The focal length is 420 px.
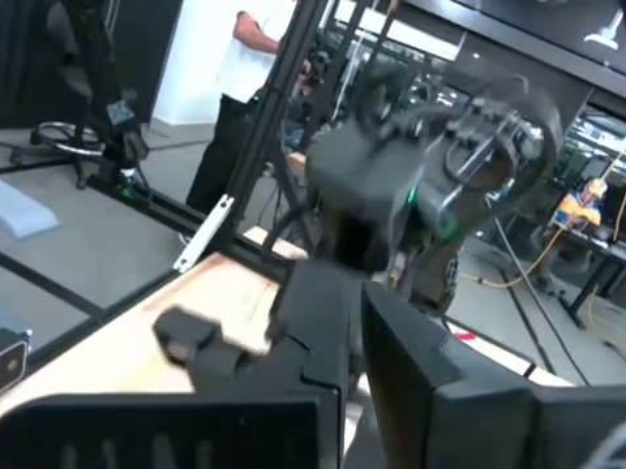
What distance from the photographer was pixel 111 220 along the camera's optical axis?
2.367m

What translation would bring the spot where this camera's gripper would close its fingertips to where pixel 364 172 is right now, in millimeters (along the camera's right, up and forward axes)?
(15, 51, 116)

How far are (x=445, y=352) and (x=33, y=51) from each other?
3171mm

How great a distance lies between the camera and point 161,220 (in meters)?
0.781

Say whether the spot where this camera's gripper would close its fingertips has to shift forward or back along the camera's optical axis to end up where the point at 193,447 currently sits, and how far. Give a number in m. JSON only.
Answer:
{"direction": "back", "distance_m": 0.073}

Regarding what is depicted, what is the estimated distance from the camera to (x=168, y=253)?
91.13 inches

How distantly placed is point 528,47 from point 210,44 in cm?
285.8

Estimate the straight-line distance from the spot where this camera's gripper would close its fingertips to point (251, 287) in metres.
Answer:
0.608

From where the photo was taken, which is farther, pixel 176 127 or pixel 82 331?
pixel 176 127

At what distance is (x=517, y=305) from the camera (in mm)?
3675

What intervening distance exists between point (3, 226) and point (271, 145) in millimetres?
470

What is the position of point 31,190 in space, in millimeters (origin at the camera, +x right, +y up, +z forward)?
(-1518, 236, 2303)

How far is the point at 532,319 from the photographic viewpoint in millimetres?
3479

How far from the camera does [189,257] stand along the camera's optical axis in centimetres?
67.6

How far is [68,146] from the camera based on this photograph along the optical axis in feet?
8.752

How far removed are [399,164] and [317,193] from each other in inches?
1.89

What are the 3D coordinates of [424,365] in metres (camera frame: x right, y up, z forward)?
(0.018, -0.021, 0.066)

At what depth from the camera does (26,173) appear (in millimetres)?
2453

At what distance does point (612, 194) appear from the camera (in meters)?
4.023

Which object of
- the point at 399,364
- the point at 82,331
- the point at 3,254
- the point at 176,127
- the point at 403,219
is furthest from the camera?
the point at 176,127

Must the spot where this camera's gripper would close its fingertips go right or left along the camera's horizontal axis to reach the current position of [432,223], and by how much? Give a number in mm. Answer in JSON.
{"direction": "right", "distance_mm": 70}

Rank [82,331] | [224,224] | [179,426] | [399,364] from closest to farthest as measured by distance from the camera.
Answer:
[179,426] < [399,364] < [82,331] < [224,224]

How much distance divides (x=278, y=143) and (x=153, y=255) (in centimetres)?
173.3

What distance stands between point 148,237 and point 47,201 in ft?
1.797

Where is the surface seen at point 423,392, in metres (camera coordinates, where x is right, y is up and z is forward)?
(0.017, -0.025, 0.066)

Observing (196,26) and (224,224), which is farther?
(196,26)

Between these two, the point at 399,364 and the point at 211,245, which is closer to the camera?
the point at 399,364
